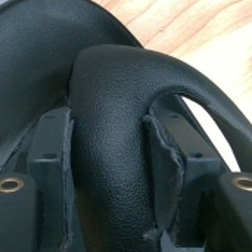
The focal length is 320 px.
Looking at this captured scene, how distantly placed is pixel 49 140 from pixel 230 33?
166 mm

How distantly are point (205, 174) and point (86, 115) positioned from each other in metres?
0.04

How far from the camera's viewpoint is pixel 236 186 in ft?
0.25

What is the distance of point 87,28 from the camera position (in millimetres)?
166

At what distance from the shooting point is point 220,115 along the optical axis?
122 millimetres

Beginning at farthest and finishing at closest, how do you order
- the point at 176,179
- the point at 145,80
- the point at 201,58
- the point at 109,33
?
the point at 201,58 > the point at 109,33 > the point at 145,80 > the point at 176,179

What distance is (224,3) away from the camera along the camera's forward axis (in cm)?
22.3

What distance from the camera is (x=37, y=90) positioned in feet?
0.50

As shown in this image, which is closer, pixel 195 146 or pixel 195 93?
pixel 195 146

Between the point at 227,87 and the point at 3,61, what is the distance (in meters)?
0.13

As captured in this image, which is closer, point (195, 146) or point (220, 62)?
point (195, 146)

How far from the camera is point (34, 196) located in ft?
0.23

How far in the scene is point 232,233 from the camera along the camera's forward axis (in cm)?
6.8

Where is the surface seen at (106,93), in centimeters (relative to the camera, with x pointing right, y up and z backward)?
(-0.7, 1.1, -10.7)

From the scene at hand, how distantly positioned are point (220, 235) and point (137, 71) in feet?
0.20

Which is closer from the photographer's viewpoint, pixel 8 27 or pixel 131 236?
pixel 131 236

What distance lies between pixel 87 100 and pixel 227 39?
138 millimetres

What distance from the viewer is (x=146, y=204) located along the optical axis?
0.315 ft

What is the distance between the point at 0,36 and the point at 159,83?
7.9 cm

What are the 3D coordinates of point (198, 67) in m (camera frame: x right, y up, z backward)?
(0.042, 0.035, -0.199)

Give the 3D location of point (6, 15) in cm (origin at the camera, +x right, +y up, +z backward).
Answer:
(-5.5, 5.1, -14.5)

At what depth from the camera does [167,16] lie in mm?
205

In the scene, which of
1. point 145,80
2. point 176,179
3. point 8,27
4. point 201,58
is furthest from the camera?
point 201,58
